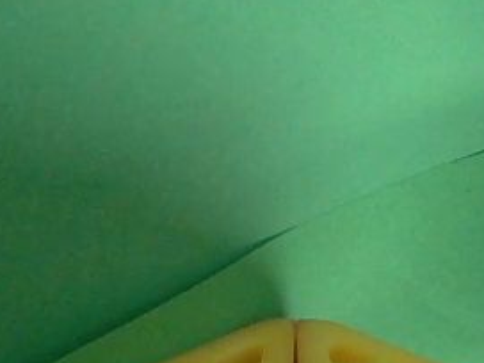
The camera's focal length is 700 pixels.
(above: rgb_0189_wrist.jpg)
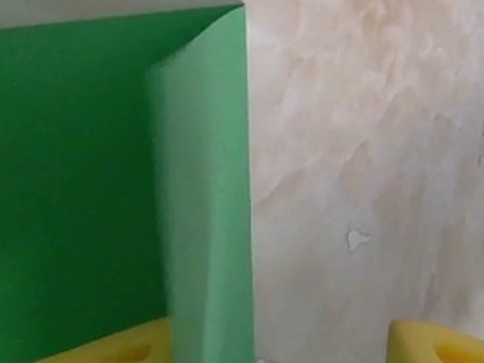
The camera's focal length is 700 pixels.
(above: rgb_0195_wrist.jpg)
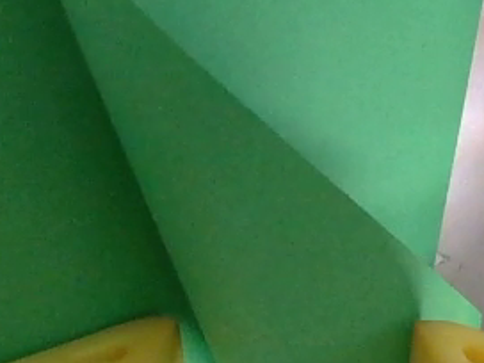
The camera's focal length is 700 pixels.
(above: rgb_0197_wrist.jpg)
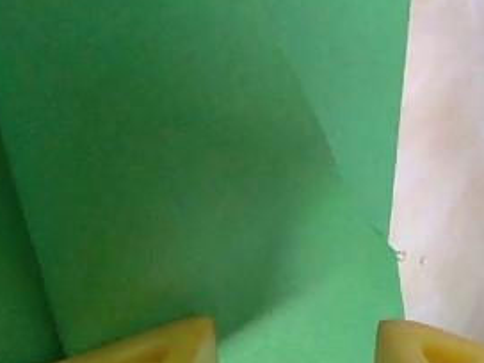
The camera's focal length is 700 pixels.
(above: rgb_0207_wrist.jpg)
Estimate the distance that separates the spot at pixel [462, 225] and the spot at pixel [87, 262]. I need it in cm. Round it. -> About 9 centimetres.
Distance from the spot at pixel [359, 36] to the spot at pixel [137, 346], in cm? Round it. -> About 5 centimetres.
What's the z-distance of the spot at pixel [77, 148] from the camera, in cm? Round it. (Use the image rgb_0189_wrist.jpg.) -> About 7 centimetres.
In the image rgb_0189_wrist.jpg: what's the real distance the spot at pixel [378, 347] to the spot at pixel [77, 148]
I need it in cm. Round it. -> About 4 centimetres.
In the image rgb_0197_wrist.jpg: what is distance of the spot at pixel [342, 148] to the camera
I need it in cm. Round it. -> About 11 centimetres.
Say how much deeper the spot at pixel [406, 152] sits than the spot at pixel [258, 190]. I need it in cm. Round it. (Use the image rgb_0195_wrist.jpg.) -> About 7 centimetres.
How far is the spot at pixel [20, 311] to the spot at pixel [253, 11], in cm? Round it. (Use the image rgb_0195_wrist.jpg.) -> About 8 centimetres.
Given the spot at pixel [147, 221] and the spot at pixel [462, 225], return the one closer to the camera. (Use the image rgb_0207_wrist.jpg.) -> The spot at pixel [147, 221].
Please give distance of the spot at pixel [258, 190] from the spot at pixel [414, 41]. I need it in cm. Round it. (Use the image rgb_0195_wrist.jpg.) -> About 9 centimetres.
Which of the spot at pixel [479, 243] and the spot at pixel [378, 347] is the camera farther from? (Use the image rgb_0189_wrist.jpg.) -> The spot at pixel [479, 243].
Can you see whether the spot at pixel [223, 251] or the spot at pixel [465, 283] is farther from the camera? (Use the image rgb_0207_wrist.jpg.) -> The spot at pixel [465, 283].
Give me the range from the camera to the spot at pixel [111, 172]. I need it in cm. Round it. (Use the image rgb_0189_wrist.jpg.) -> About 7 centimetres.
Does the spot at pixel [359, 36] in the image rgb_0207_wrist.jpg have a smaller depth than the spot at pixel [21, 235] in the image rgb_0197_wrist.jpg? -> No.
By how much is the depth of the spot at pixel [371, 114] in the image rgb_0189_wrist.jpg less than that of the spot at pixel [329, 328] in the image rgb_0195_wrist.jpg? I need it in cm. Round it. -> 12 centimetres.
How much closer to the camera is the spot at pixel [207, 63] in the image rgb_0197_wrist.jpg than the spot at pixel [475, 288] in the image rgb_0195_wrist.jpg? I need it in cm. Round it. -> 24 centimetres.
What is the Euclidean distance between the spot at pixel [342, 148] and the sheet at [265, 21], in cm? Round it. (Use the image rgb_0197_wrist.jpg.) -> About 3 centimetres.
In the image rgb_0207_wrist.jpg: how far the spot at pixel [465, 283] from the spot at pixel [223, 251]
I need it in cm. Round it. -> About 8 centimetres.
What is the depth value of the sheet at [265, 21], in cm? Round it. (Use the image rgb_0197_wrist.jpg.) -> About 9 centimetres.
